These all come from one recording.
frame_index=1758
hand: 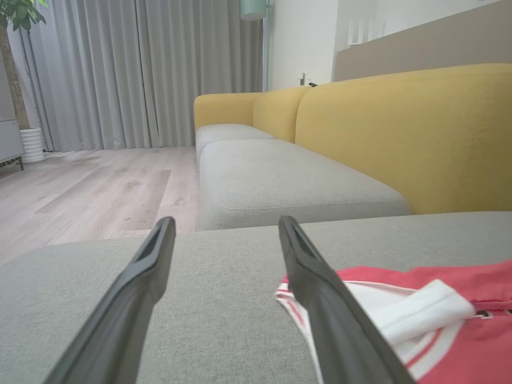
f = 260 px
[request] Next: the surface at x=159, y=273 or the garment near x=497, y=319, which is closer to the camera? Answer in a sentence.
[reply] It looks like the surface at x=159, y=273 is nearer.
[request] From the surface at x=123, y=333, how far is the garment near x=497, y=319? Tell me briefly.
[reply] Approximately 298 mm.
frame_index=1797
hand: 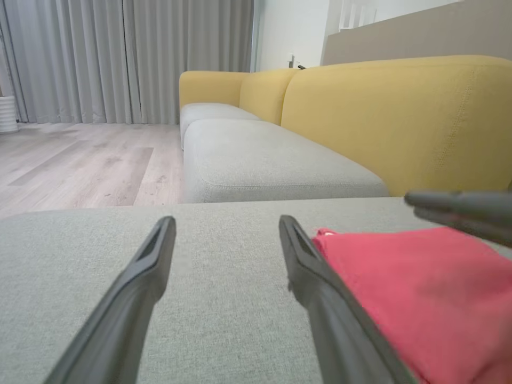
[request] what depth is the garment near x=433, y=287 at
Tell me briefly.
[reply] 225 mm from the camera.
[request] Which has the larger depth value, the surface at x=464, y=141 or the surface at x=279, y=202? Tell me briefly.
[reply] The surface at x=464, y=141.
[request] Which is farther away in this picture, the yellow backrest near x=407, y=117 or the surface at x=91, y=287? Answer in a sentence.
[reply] The more distant is the yellow backrest near x=407, y=117.
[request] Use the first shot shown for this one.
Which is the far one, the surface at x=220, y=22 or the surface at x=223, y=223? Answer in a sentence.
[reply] The surface at x=220, y=22 lies farther out.
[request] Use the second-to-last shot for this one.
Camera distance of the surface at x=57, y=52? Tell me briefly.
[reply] About 2929 mm.
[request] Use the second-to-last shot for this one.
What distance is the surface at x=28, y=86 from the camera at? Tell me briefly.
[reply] About 2914 mm from the camera.
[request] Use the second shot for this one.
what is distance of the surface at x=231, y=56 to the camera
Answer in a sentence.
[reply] I'd estimate 3415 mm.
